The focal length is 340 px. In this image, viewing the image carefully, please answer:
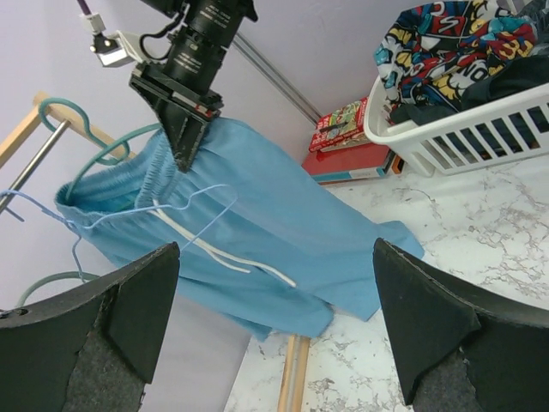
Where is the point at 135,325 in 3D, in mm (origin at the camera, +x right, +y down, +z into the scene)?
(-45, 37, 104)

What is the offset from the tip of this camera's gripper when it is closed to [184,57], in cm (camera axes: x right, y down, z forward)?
(-10.3, -18.4, 21.8)

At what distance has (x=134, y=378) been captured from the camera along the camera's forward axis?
103 mm

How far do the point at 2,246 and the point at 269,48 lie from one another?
0.736 m

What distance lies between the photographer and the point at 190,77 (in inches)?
14.83

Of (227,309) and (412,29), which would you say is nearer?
(227,309)

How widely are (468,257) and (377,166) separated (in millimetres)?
287

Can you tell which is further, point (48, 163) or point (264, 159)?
point (48, 163)

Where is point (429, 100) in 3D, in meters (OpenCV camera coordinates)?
(0.282, -0.200, 0.629)

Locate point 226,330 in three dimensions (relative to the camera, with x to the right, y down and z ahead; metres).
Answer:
(-0.124, 0.291, 0.789)

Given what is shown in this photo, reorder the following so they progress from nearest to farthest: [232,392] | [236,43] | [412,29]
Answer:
[412,29] → [232,392] → [236,43]

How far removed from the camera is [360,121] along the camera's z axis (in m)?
0.858

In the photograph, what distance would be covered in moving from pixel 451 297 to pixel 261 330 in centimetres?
66.9

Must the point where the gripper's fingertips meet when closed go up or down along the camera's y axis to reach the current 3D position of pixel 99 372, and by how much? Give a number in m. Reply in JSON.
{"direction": "down", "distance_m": 0.023}

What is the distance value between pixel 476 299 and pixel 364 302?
55.7cm

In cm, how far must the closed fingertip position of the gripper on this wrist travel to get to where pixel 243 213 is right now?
31.9

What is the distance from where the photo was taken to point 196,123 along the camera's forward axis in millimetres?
397

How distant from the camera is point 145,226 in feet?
1.590

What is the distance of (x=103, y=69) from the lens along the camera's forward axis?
2.250 feet

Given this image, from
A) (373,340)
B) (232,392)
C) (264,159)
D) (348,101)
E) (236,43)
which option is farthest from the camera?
(348,101)

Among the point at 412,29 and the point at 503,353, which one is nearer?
the point at 503,353

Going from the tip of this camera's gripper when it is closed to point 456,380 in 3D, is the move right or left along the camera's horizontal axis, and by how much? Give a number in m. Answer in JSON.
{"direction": "right", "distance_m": 0.044}

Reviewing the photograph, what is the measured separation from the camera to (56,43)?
63.8 centimetres

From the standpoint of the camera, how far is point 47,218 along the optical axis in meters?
0.597

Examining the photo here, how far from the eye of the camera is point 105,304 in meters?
0.086

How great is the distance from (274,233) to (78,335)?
415 millimetres

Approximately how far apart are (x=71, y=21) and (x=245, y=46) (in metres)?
0.400
